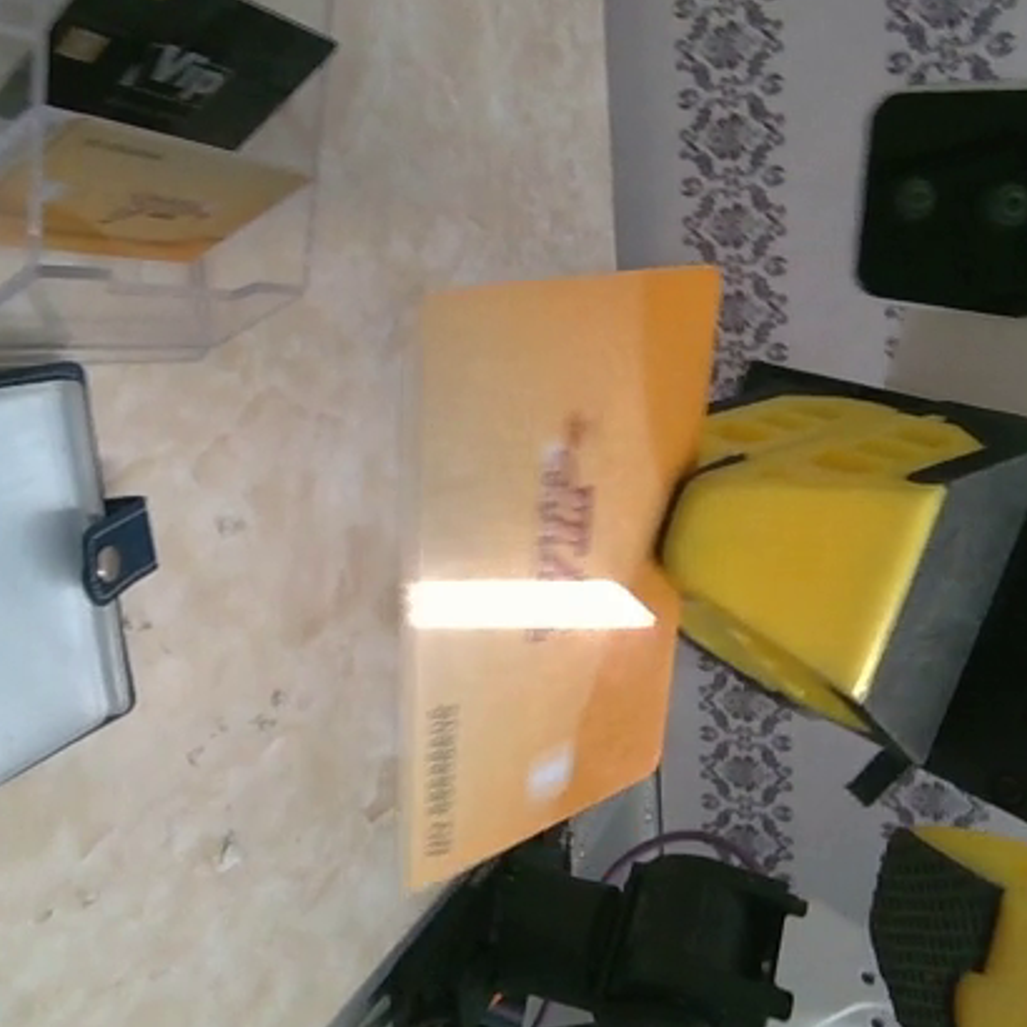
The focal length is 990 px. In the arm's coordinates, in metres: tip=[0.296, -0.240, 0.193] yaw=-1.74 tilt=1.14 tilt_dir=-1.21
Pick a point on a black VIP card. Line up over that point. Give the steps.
Black VIP card: at (161, 56)
Where the gripper would land: left of the picture
Error right in the picture ≈ 0.098 m
Error up in the picture ≈ 0.150 m
Picture right, in the arm's axes = (cos(yaw), sin(yaw)) = (cos(-1.74), sin(-1.74)) = (-0.168, -0.986)
Picture up, in the arm's axes = (-sin(yaw), cos(yaw)) = (0.986, -0.168)
Move = error right · picture right + error up · picture up = 0.098 · (-0.168, -0.986) + 0.150 · (0.986, -0.168) = (0.131, -0.122) m
Goal = tip + move = (0.296, -0.240) + (0.131, -0.122) = (0.427, -0.362) m
Length of the move = √(0.131² + (-0.122)²) = 0.179 m
Lined up already (within 0.02 m)? 0.179 ≥ 0.02, so no
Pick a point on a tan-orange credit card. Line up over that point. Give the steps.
Tan-orange credit card: at (549, 577)
Where the gripper would land: left of the picture
Error right in the picture ≈ 0.045 m
Error up in the picture ≈ 0.026 m
Picture right, in the arm's axes = (cos(yaw), sin(yaw)) = (cos(-1.74), sin(-1.74)) = (-0.168, -0.986)
Picture up, in the arm's axes = (-sin(yaw), cos(yaw)) = (0.986, -0.168)
Move = error right · picture right + error up · picture up = 0.045 · (-0.168, -0.986) + 0.026 · (0.986, -0.168) = (0.018, -0.049) m
Goal = tip + move = (0.296, -0.240) + (0.018, -0.049) = (0.314, -0.289) m
Length of the move = √(0.018² + (-0.049)²) = 0.052 m
Lined up already (within 0.02 m)? 0.052 ≥ 0.02, so no
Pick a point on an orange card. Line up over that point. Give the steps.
Orange card: at (123, 206)
Where the gripper would land: left of the picture
Error right in the picture ≈ 0.104 m
Error up in the picture ≈ 0.116 m
Picture right, in the arm's axes = (cos(yaw), sin(yaw)) = (cos(-1.74), sin(-1.74)) = (-0.168, -0.986)
Picture up, in the arm's axes = (-sin(yaw), cos(yaw)) = (0.986, -0.168)
Move = error right · picture right + error up · picture up = 0.104 · (-0.168, -0.986) + 0.116 · (0.986, -0.168) = (0.097, -0.122) m
Goal = tip + move = (0.296, -0.240) + (0.097, -0.122) = (0.393, -0.362) m
Length of the move = √(0.097² + (-0.122)²) = 0.156 m
Lined up already (within 0.02 m)? 0.156 ≥ 0.02, so no
